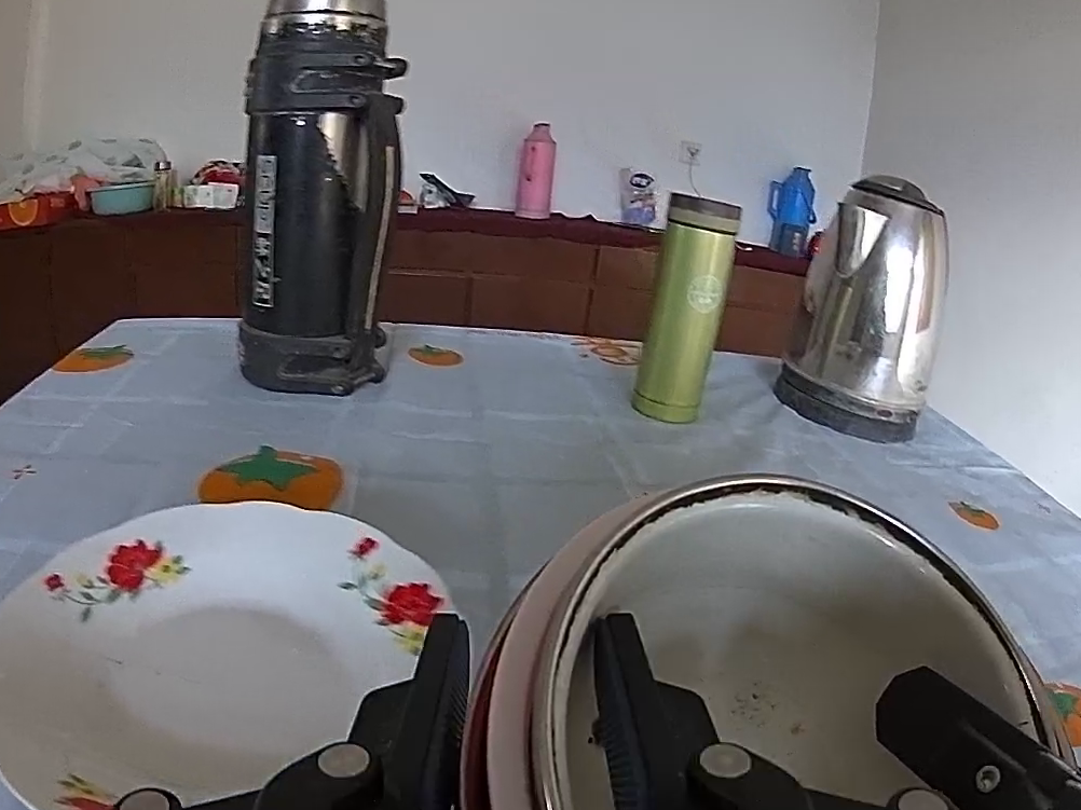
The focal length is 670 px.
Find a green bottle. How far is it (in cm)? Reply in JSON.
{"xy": [695, 262], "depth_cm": 49.4}
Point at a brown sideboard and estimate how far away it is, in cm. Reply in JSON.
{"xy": [60, 282], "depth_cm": 193.9}
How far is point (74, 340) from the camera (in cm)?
205.3
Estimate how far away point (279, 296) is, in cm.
47.9
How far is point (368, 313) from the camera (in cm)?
50.6
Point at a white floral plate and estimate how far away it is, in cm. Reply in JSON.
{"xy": [197, 646], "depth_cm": 24.0}
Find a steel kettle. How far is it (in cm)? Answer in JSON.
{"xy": [870, 320], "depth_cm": 55.9}
